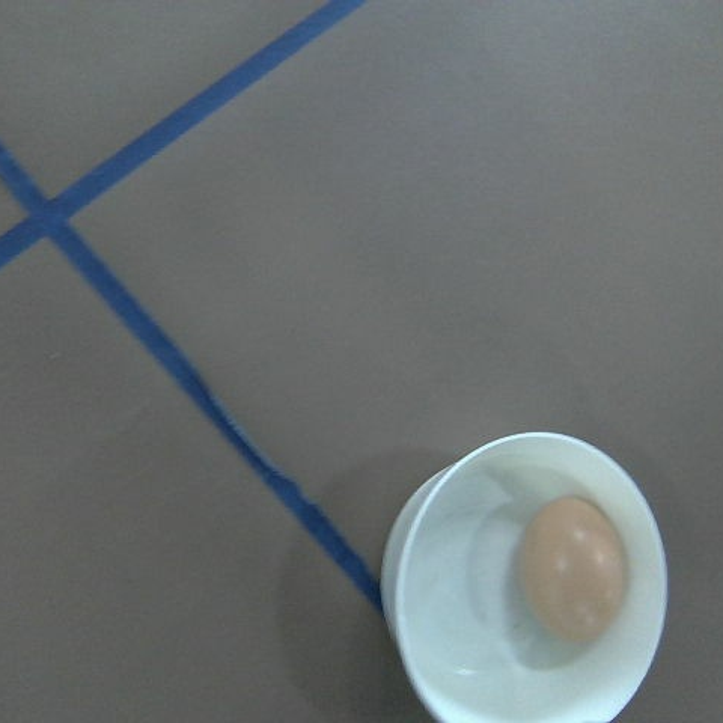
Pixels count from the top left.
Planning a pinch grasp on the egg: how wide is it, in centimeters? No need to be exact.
The breadth of the egg is about 5 centimeters.
